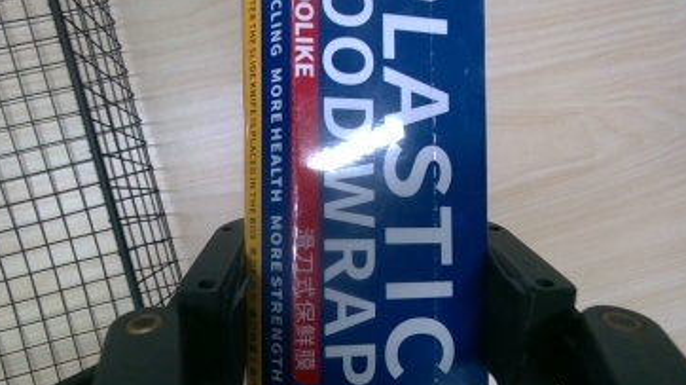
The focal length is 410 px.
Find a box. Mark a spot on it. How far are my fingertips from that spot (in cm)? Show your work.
Where the fingertips would meet: at (353, 249), depth ≈ 11.4 cm
Box: at (364, 61), depth ≈ 8.2 cm
Forward = object depth - fingertip depth = 8.2 - 11.4 = -3.2 cm
Right of the fingertips ≈ 0.0 cm
Down from the fingertips ≈ -3.9 cm
Straight-line distance = √(forward² + right² + down²) = √((-3.2)² + 0.0² + (-3.9)²) = 5.0 cm
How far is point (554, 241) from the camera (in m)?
0.252
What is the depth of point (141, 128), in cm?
22.1
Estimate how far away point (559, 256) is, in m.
0.253
